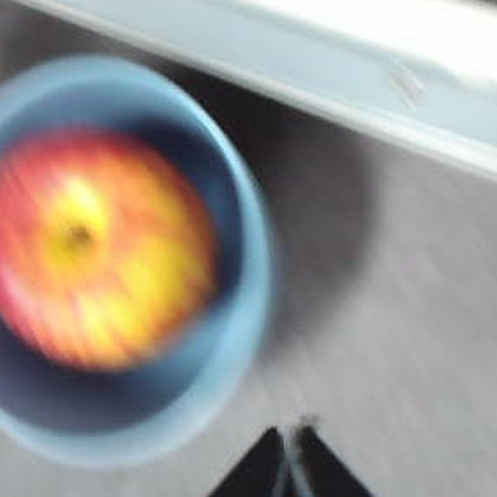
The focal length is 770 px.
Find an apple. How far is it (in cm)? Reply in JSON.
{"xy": [93, 234], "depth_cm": 23.9}
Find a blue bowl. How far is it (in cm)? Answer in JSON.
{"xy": [104, 420], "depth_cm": 25.2}
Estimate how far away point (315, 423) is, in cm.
27.3
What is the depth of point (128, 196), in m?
0.240
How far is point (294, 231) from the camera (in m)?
0.277
